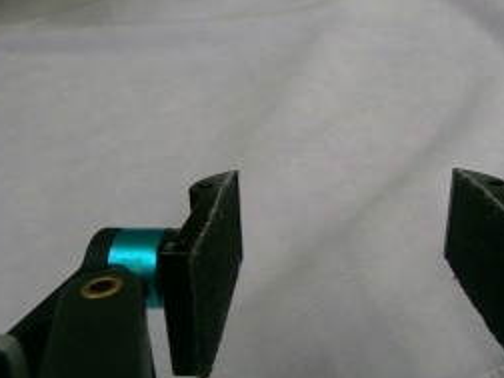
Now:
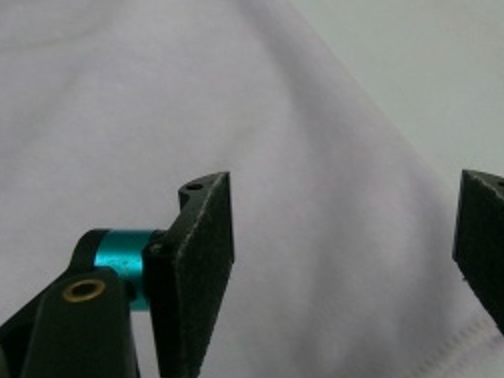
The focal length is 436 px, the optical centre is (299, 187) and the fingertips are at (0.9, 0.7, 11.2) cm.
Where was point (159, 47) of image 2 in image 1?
[381, 19]
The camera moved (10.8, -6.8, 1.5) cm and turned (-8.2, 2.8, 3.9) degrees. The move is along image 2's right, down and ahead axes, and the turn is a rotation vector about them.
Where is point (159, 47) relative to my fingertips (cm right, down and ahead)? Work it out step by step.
Same point in image 1: (381, 19)
Lens distortion: small
Without the rotation = (381, 19) rotated by (8.2, -2.8, -3.9) degrees = (350, -61)
Disparity in x = 350 - 159 = 191 px
Pixels from centre = 350 - 299 = 51 px
Depth = (focal length * move right - pixels from centre * move ahead) / disparity = (436 * 10.8 - 51 * 1.5) / 191 = (4708.8 - 76.5) / 191 = 4632.3 / 191 = 24.3 cm
Right of the camera = (x - centre x) * depth / focal length = (159 - 299) * 24.3 / 436 = -7.8 cm
Down from the camera = (y - centre y) * depth / focal length = (47 - 187) * 24.3 / 436 = -7.8 cm
From the fingertips = (right, down, depth) - fingertips = (-7.8, -7.8, 24.3) - (0.9, 0.7, 11.2) = (-8.7, -8.5, 13.1) cm
Between the fingers? no
